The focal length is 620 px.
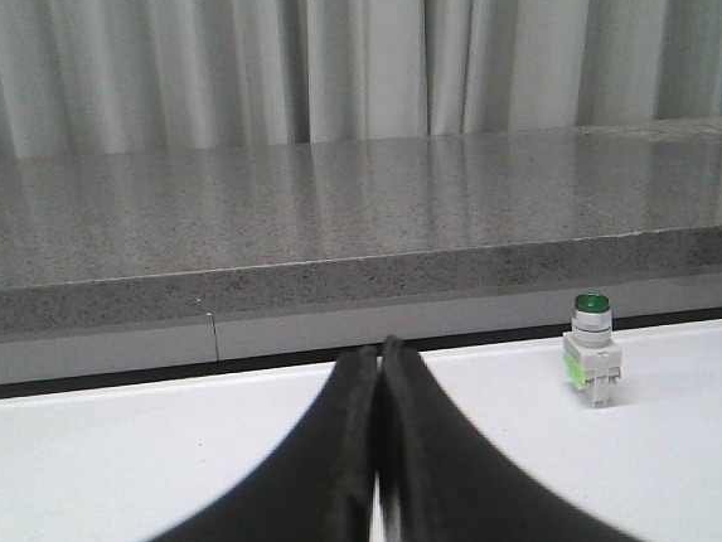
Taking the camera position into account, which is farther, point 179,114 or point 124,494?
point 179,114

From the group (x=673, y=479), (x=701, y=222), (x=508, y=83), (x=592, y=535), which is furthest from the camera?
(x=508, y=83)

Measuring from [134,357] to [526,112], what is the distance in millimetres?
914

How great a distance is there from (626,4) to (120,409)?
1.13 m

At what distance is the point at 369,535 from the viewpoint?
87mm

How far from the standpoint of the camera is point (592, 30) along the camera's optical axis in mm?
1150

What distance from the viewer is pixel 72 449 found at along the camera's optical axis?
1.493 ft

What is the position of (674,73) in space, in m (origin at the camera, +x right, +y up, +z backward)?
(0.613, 0.385, -1.188)

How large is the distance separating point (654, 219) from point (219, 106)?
0.78 m

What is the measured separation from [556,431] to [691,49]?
1.04 meters

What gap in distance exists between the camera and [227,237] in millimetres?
588

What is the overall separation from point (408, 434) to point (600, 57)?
1273 millimetres

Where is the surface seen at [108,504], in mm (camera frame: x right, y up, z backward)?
(-157, -146, -400)

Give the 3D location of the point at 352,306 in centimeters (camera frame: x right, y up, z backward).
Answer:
(-0.8, -3.1, -53.5)

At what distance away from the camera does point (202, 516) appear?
0.216 feet

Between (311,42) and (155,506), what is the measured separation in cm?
84.6

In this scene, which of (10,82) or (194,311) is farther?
(10,82)

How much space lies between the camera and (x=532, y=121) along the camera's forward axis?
1195 mm

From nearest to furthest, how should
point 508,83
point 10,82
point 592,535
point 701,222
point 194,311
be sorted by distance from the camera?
point 592,535 < point 194,311 < point 701,222 < point 10,82 < point 508,83

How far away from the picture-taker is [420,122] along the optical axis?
1.12 m

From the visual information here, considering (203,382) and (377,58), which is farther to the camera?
(377,58)

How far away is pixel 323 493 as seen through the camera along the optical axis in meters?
0.07

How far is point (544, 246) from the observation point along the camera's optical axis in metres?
0.53
